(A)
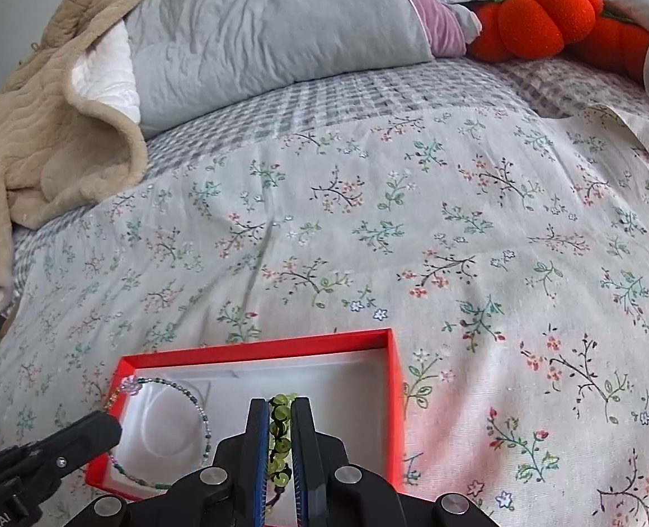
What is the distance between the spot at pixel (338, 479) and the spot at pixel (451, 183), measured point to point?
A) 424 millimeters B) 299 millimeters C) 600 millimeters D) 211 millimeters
B)
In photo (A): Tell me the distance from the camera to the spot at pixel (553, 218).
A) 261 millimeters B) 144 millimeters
A)
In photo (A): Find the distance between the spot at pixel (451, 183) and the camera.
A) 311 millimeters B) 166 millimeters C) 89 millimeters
A)
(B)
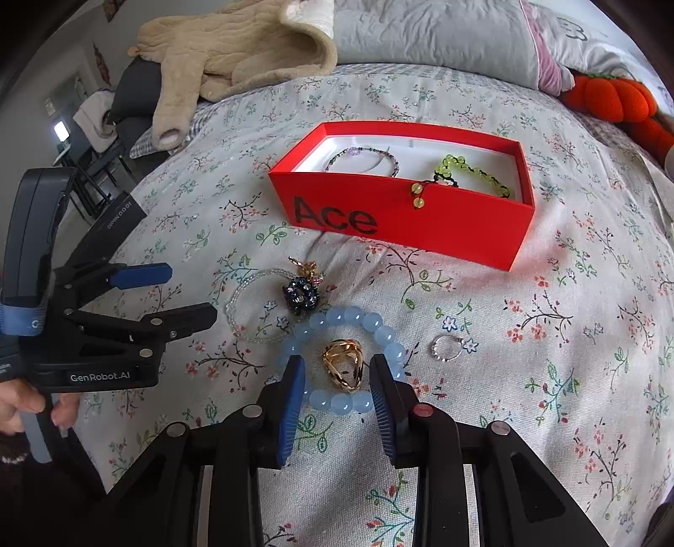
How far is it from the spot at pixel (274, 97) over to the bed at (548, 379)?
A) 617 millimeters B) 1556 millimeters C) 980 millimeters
A)
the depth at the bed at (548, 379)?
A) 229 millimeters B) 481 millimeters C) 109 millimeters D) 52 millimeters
C)
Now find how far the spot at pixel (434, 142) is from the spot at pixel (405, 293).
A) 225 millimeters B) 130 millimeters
B)
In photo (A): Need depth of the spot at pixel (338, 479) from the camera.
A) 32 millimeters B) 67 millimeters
B)
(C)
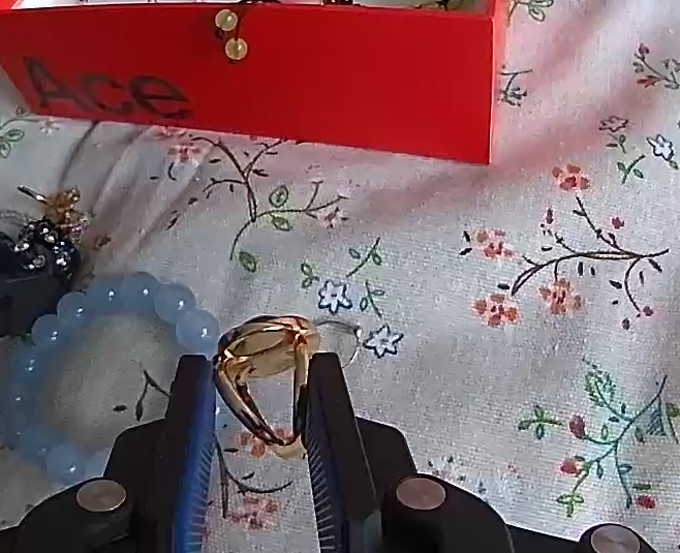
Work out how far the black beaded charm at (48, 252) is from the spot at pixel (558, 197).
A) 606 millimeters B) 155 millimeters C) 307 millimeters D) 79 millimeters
B)
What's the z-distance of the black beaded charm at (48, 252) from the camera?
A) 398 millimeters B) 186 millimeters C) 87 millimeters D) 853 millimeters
B)
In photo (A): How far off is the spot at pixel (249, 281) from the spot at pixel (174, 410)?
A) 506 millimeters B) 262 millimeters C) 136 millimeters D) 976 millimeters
C)
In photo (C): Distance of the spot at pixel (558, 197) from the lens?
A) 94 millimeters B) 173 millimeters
B)
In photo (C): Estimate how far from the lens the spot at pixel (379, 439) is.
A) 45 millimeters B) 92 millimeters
B)
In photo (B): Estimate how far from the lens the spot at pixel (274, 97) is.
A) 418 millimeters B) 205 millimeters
A)
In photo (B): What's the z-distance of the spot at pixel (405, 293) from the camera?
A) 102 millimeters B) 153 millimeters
B)
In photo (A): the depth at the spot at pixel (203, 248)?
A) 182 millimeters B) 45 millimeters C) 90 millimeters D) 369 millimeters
D)
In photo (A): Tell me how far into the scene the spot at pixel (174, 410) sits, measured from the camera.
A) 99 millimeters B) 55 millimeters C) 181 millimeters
C)
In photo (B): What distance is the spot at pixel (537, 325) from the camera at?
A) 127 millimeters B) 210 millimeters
A)
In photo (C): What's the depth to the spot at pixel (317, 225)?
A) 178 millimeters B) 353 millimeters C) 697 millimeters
A)
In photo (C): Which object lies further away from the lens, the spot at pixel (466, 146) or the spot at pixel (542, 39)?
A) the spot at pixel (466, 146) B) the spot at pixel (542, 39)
B)
